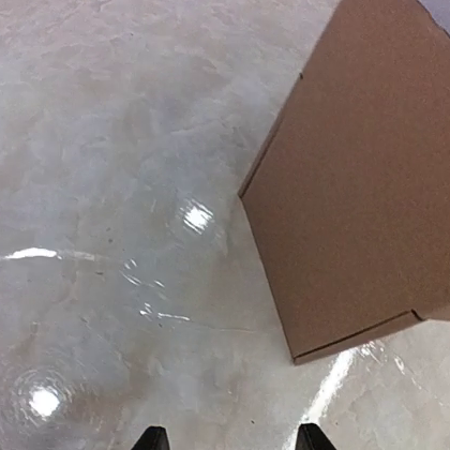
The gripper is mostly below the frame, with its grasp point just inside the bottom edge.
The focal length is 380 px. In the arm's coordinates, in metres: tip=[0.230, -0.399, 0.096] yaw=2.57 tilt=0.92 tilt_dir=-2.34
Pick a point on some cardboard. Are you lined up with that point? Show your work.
Cardboard: pixel (403, 207)
Going straight down, the gripper lands at: (187, 431)
Error right in the image ≈ 0.050 m
Error up in the image ≈ 0.064 m
Image right, in the arm's axes = (cos(yaw), sin(yaw)) = (cos(2.57), sin(2.57)) = (-0.841, 0.541)
Image up, in the arm's axes = (-sin(yaw), cos(yaw)) = (-0.541, -0.841)
Move = error right × image right + error up × image up = 0.050 × (-0.841, 0.541) + 0.064 × (-0.541, -0.841) = (-0.077, -0.027) m
Goal = tip + move = (0.230, -0.399) + (-0.077, -0.027) = (0.153, -0.426) m
Distance to move = √((-0.077)² + (-0.027)²) = 0.082 m
Lined up (within 0.02 m)? 0.082 ≥ 0.02, so no
